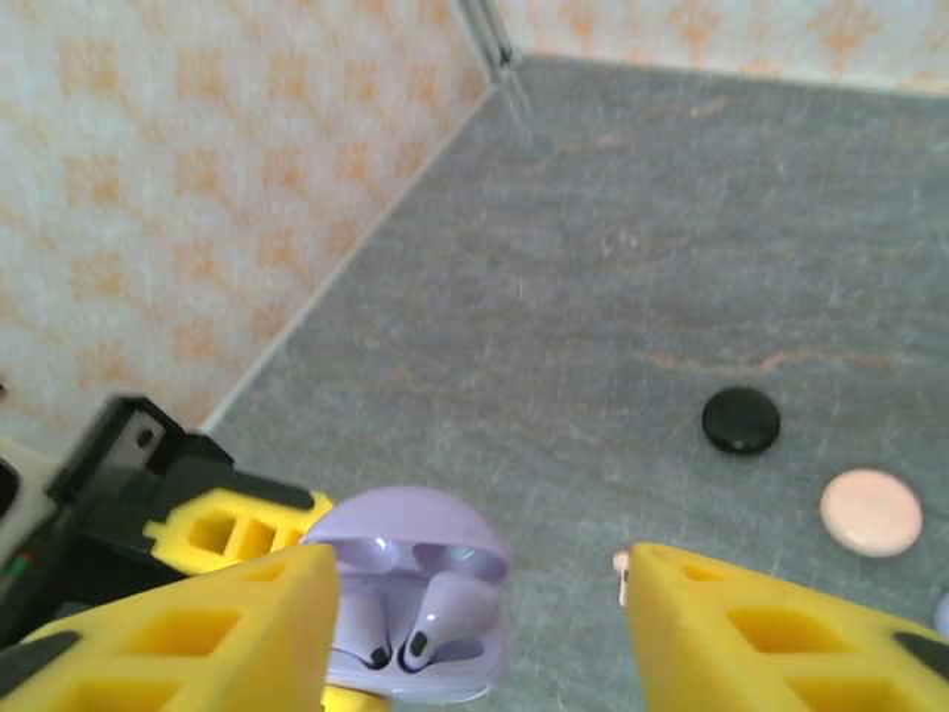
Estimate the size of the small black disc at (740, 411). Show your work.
True size ≈ 4.6 cm
Edge pixels: (740, 387), (740, 453)
Apparent size = 453 − 387 = 66 px
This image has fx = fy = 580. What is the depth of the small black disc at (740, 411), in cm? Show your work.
Distance from the camera = focal length × true size / apparent size = 580 × 4.6 / 66 = 40.4 cm
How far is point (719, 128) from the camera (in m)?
0.55
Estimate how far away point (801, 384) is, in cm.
40.0
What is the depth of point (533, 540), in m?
0.42
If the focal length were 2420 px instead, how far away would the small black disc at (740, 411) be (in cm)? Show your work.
Distance from the camera = focal length × true size / apparent size = 2420 × 4.6 / 66 = 168.7 cm
